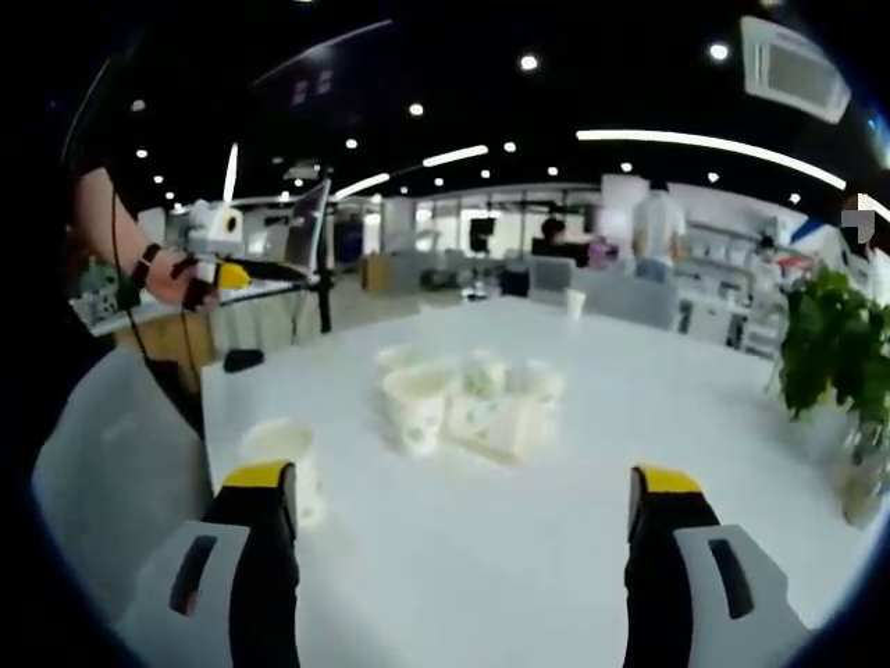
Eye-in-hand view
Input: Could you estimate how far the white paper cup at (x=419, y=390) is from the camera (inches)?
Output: 12.8 inches
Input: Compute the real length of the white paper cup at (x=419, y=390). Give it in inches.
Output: 3.9 inches
